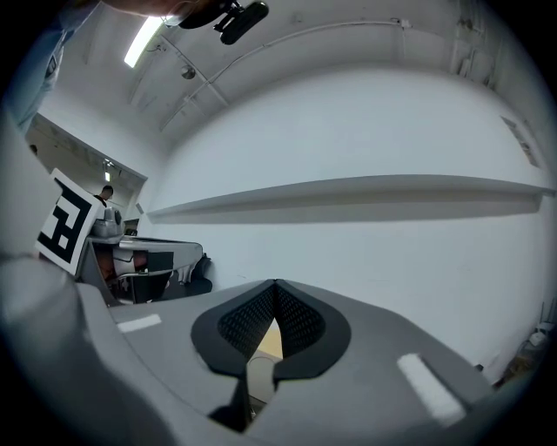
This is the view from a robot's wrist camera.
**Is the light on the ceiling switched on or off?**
Switched on

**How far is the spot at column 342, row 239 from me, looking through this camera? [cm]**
approximately 61.8 cm

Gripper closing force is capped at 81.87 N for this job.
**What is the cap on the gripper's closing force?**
The closing force is capped at 81.87 N.

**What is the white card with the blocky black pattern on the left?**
A fiducial marker tag

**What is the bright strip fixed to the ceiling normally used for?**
It is used to light up the room.

